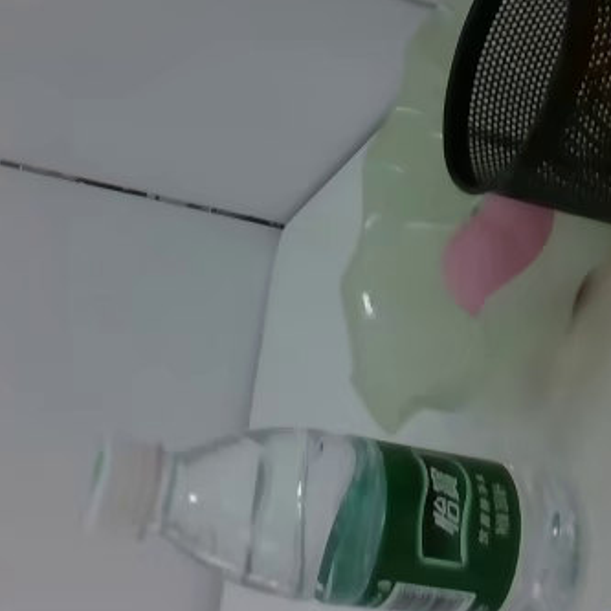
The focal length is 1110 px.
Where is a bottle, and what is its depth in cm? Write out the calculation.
Position in the image: (299, 512)
Edge pixels: (93, 482), (579, 557)
Apparent span = √((579 - 93)² + (557 - 482)²) = 492 px
True span ≈ 17.8 cm
Distance from the camera = focal length · true span / apparent span = 1110 · 17.8 / 492 = 40.2 cm
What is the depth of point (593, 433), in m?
0.428
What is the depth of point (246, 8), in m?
0.665
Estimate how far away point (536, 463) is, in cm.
46.3
